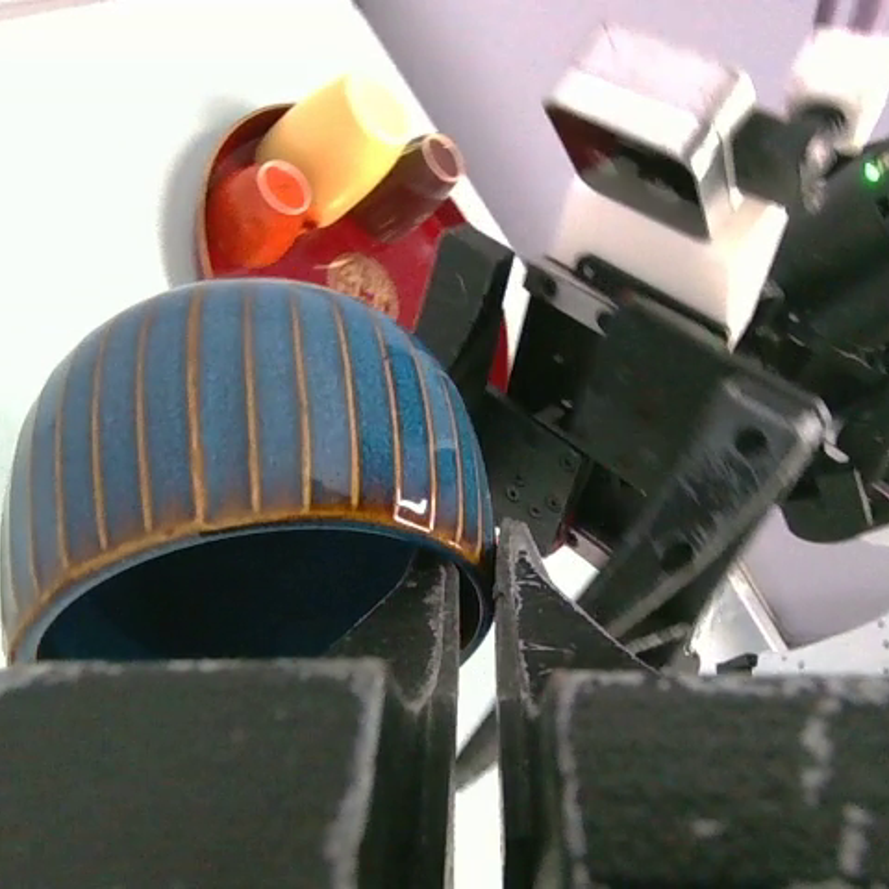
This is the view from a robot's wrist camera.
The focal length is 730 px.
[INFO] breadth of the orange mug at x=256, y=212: 0.071 m.
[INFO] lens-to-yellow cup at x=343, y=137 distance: 0.487 m.
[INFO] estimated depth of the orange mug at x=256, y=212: 0.474 m.
